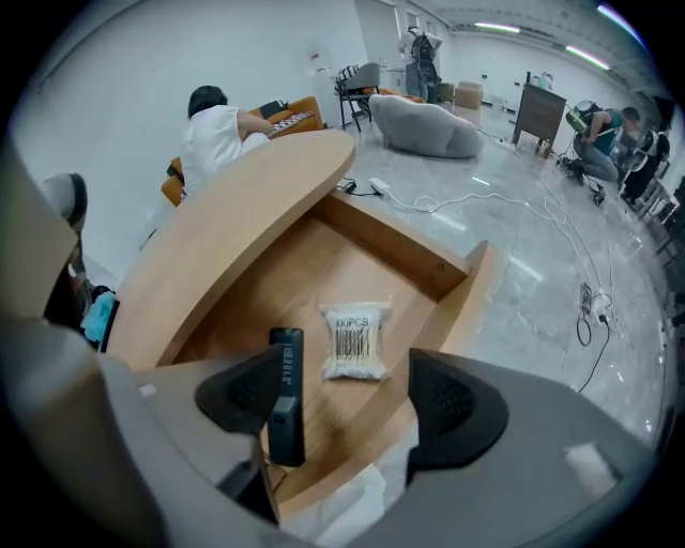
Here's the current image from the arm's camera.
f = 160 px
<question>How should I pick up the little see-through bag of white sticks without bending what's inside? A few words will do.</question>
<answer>Gently, without squeezing hard</answer>
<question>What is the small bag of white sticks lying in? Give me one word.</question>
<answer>Drawer</answer>
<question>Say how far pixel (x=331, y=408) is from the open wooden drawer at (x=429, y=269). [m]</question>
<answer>~0.208 m.</answer>
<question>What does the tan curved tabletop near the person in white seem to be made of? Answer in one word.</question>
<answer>Wood</answer>
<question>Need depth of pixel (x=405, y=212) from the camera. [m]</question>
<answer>~0.740 m.</answer>
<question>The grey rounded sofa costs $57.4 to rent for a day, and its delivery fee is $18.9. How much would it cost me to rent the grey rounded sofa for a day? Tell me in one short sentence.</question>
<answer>Renting the sofa for a day costs $57.4.</answer>
